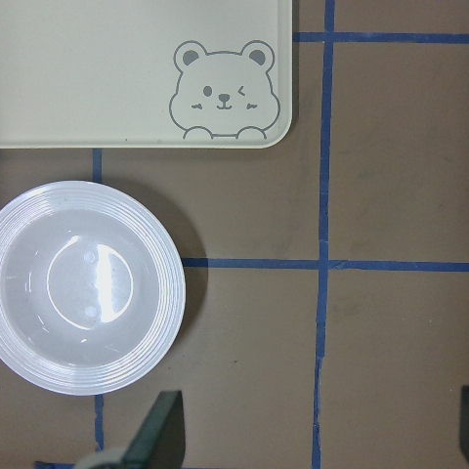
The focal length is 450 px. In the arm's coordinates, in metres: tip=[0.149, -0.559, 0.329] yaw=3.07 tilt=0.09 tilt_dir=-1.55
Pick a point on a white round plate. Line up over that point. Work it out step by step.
White round plate: pixel (78, 282)
Going straight down, the gripper lands at: (302, 284)
Offset right in the picture ≈ -0.241 m
Offset up in the picture ≈ 0.009 m
Picture right, in the arm's axes = (cos(yaw), sin(yaw)) = (cos(3.07), sin(3.07)) = (-0.997, 0.072)
Picture up, in the arm's axes = (-sin(yaw), cos(yaw)) = (-0.072, -0.997)
Move = offset right × picture right + offset up × picture up = -0.241 × (-0.997, 0.072) + 0.009 × (-0.072, -0.997) = (0.240, -0.026) m
Target = tip + move = (0.149, -0.559) + (0.240, -0.026) = (0.389, -0.585) m
Distance to move = √(0.240² + (-0.026)²) = 0.241 m
Lined up before the move (within 0.02 m)? 0.241 ≥ 0.02, so no
